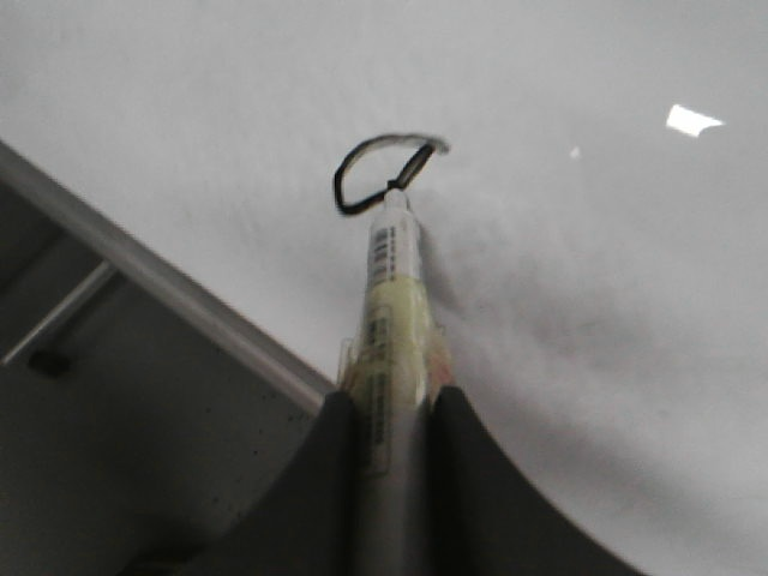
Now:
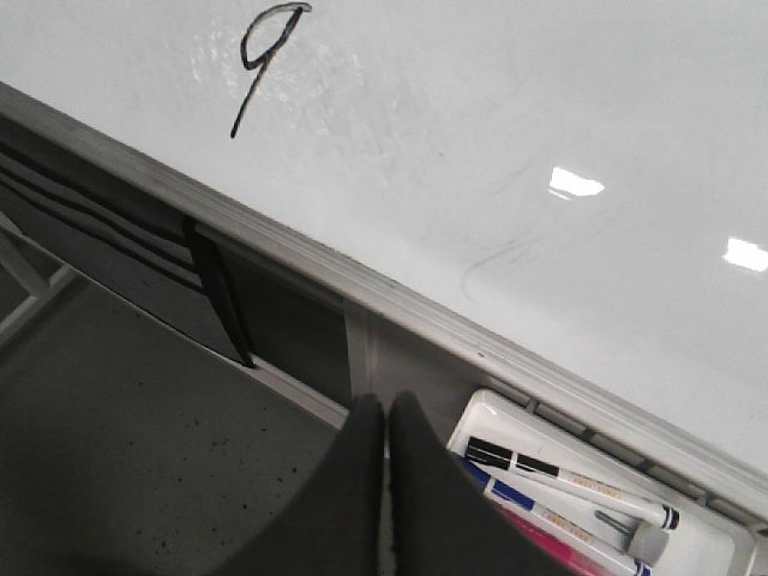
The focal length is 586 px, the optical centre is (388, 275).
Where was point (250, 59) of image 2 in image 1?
[348, 200]
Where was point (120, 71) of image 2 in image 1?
[166, 180]
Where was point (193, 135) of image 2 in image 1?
[265, 283]
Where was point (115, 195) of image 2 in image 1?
hidden
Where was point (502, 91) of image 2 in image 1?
out of view
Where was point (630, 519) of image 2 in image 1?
out of view
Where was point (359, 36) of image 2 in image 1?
[531, 204]
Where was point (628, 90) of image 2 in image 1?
out of view
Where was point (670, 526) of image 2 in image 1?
out of view
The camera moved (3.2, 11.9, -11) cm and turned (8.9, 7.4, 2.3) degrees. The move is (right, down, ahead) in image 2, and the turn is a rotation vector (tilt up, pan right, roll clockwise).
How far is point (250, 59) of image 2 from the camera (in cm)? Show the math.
Match in image 1: (348, 200)
Lens distortion: small
Without the rotation = (348, 200) rotated by (-8.9, -7.4, -2.3) degrees = (270, 294)
Parallax in y = 294 - 59 = 235 px
Pixels from centre = 294 - 275 = 19 px
Depth = (focal length · move down - pixels from centre · move ahead) / parallax = (586 · 11.9 - 19 · (-11)) / 235 = (6973.4 - (-209)) / 235 = 7182.4 / 235 = 30.6 cm
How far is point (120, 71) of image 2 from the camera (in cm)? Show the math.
Match in image 1: (166, 180)
Lens distortion: small
Without the rotation = (166, 180) rotated by (-8.9, -7.4, -2.3) degrees = (76, 280)
Parallax in y = 280 - 71 = 209 px
Pixels from centre = 280 - 275 = 5 px
Depth = (focal length · move down - pixels from centre · move ahead) / parallax = (586 · 11.9 - 5 · (-11)) / 209 = (6973.4 - (-55)) / 209 = 7028.4 / 209 = 33.6 cm
